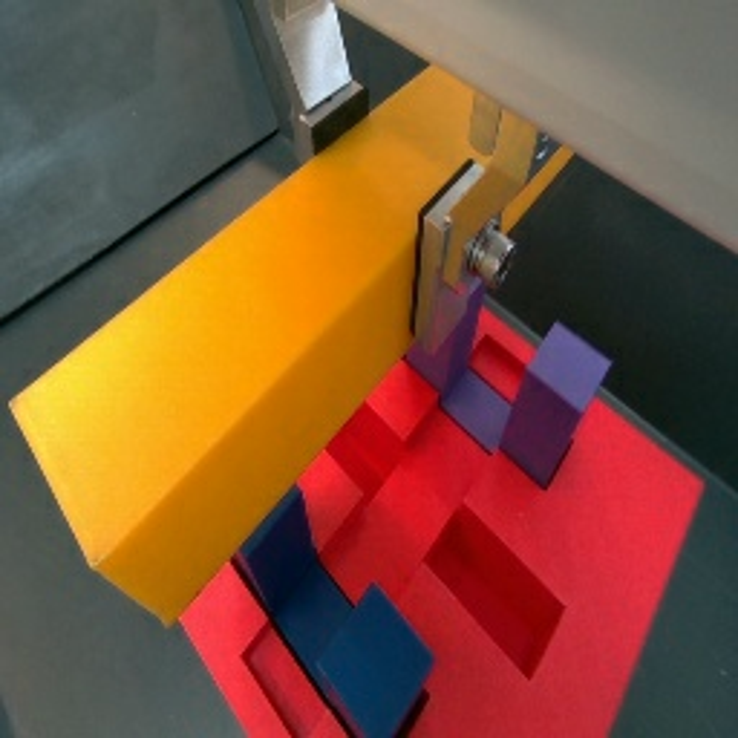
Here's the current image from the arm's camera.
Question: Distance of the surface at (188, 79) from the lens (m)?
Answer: Estimated at 0.448 m.

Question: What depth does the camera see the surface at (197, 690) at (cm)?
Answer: About 24.9 cm from the camera.

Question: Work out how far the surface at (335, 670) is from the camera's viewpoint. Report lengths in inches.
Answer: Roughly 6.1 in from the viewpoint.

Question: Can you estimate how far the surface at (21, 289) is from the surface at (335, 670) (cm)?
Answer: Somewhere around 37.8 cm.

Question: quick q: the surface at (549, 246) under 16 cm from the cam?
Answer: no

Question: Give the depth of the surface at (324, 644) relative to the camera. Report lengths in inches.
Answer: Its depth is about 8.6 in.

